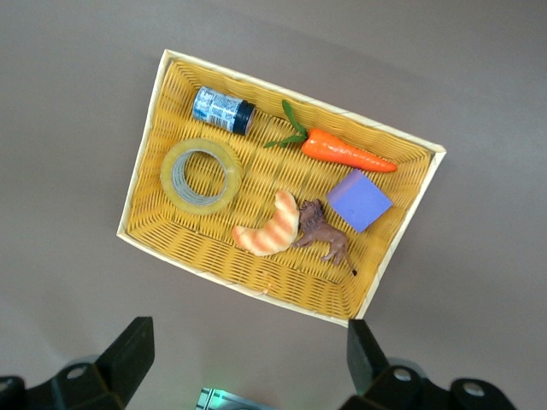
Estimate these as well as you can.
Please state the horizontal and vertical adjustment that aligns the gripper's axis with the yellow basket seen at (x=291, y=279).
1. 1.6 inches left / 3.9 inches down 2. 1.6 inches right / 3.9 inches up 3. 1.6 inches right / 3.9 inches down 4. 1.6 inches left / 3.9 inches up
3
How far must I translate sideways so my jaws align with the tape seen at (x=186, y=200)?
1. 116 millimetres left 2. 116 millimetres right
1
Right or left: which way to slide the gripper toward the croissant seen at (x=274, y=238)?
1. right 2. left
1
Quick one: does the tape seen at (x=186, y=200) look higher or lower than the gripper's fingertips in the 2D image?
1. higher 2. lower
1
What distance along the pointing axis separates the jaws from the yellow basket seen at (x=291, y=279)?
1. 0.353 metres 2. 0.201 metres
1
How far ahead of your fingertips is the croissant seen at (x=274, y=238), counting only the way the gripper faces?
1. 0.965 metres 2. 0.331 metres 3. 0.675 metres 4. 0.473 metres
2
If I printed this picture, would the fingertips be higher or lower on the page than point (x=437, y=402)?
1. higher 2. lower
1
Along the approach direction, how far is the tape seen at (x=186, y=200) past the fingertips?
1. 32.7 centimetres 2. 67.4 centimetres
1
